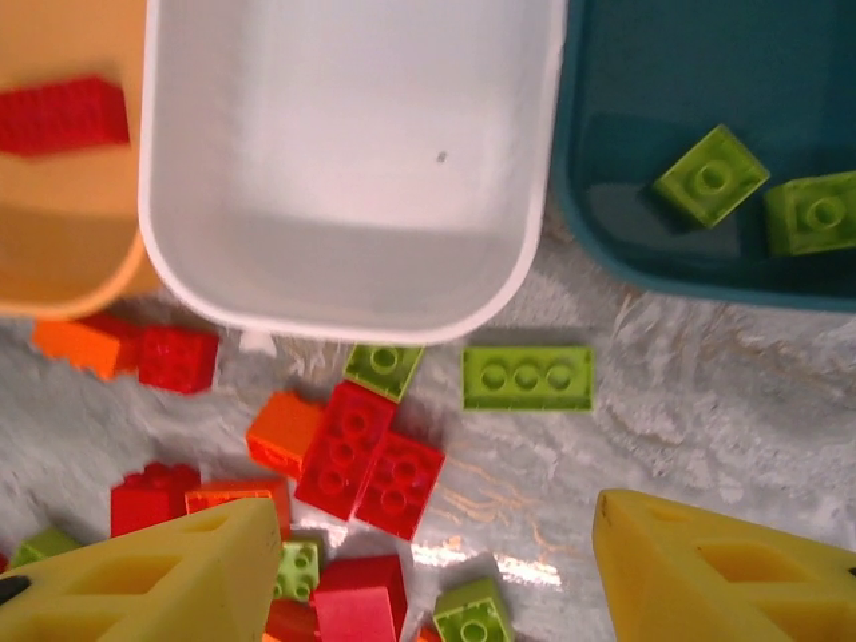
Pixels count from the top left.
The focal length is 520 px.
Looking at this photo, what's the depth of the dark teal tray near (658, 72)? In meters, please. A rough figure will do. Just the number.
0.25
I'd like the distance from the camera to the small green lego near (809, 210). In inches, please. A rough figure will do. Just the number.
9
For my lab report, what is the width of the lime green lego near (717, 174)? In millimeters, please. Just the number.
38
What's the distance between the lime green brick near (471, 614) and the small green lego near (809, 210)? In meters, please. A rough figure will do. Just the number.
0.24
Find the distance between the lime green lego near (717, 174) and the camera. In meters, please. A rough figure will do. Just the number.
0.23
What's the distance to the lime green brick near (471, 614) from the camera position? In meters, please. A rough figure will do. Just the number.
0.26
